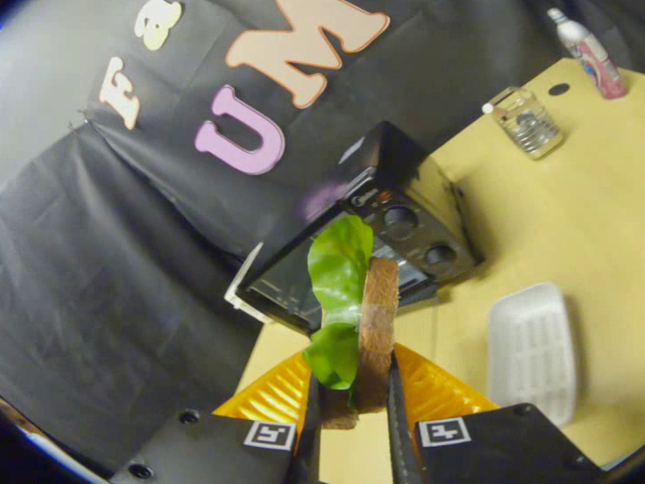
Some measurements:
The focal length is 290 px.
Find the depth of point 393,243. (in metres) Tell me briefly. Answer: About 0.312 m from the camera.
Find the depth of point 532,189. (in metres) Tell me briefly. Answer: About 0.332 m from the camera.
Find the depth of point 394,37. (in metres) Tell me briefly. Answer: About 0.494 m from the camera.
Find the depth of point 587,154. (in metres) Tell me briefly. Answer: About 0.261 m from the camera.
Find the depth of point 204,165. (in metres) Tell me briefly. Answer: About 0.947 m from the camera.
Find the depth of point 480,229. (in metres) Tell me briefly. Answer: About 0.383 m from the camera.
what depth is point 286,249 at
(in metres) Tell me briefly. Answer: 0.377 m, roughly.
